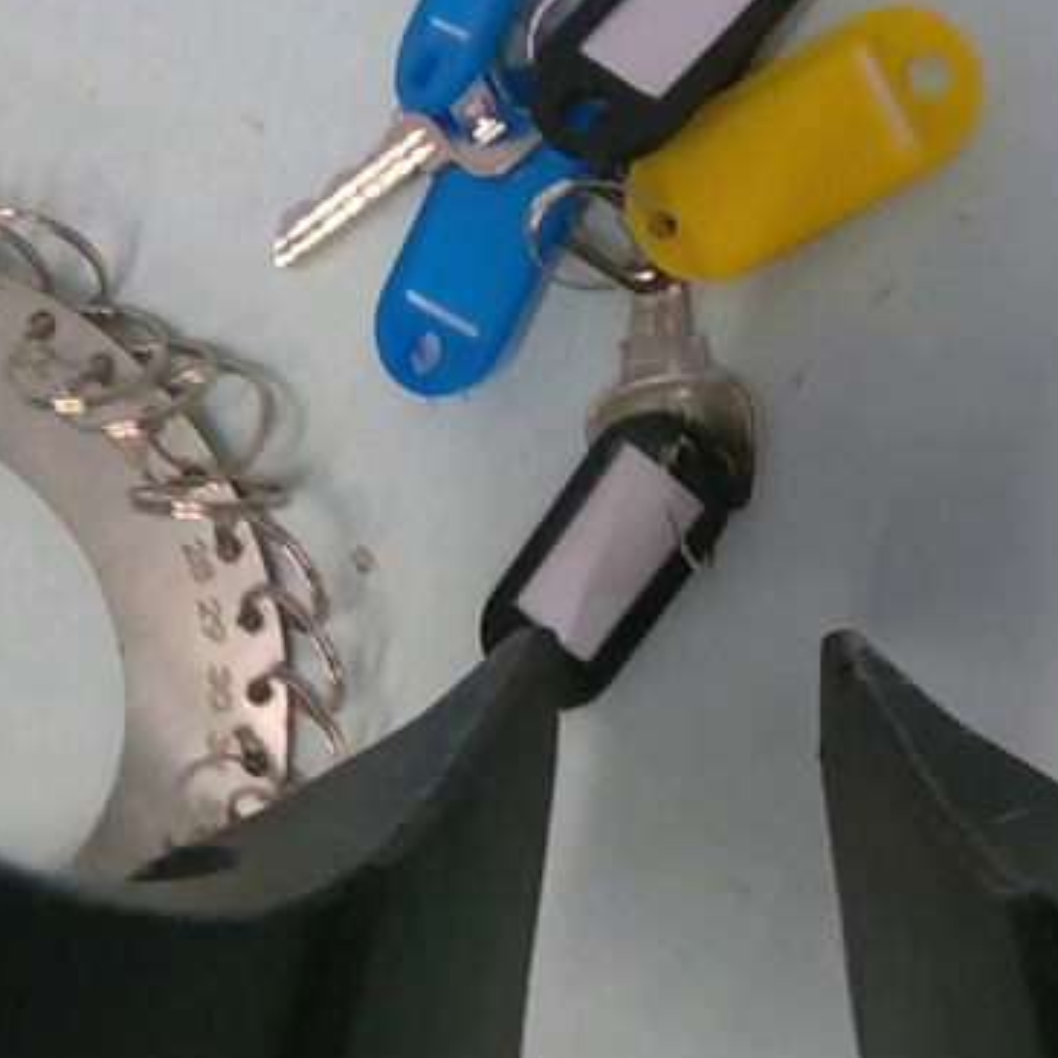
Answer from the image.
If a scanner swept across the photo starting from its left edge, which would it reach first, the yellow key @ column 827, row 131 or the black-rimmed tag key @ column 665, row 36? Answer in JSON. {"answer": "the black-rimmed tag key"}
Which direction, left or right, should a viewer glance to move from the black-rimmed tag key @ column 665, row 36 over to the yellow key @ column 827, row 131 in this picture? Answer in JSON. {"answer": "right"}
